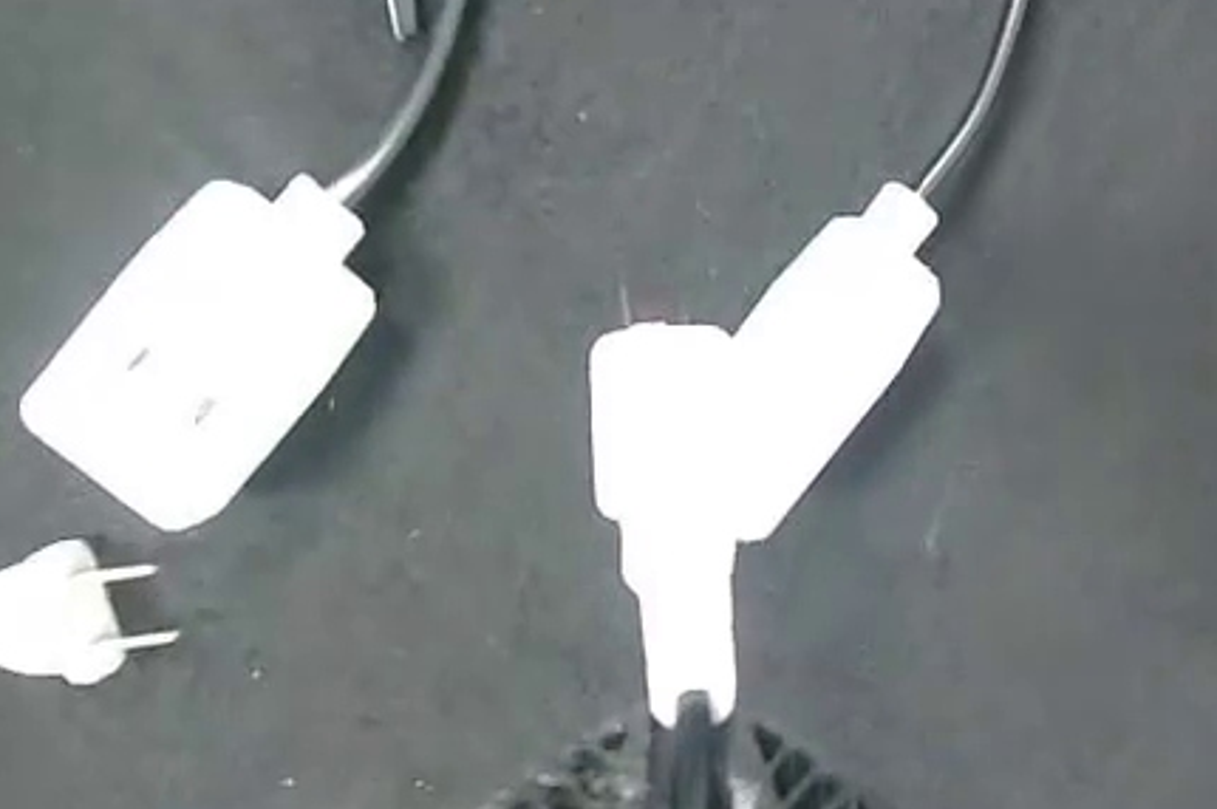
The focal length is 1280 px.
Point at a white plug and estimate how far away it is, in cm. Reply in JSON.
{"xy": [230, 321], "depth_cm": 20.1}
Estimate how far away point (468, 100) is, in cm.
20.3
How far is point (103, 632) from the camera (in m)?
0.228
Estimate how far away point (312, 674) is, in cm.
23.5
